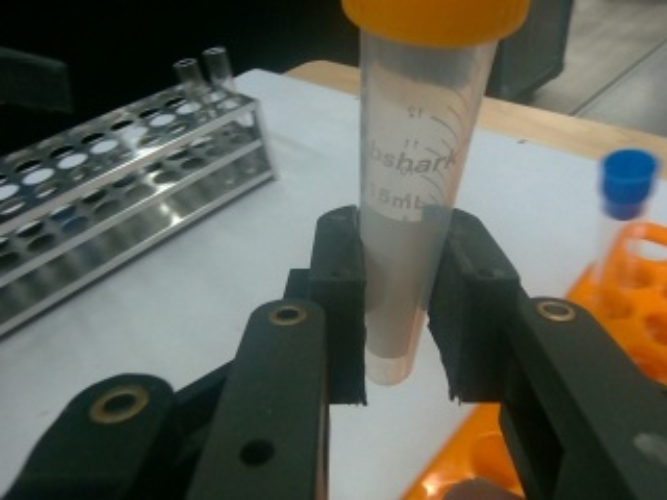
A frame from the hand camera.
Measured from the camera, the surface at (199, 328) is 28.8 centimetres away.
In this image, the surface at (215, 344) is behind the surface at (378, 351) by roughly 17.4 centimetres.
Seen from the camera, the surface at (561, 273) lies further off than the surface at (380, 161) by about 20.1 centimetres.
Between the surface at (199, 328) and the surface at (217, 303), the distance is 2.1 centimetres.
